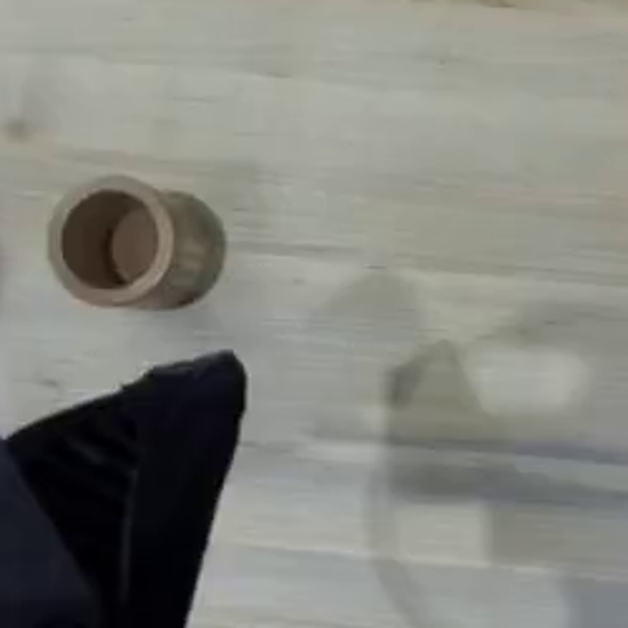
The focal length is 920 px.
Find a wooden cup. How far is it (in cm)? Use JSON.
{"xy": [136, 234], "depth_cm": 44.4}
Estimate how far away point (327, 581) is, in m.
0.458
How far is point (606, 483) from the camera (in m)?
0.459
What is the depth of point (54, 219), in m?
0.407
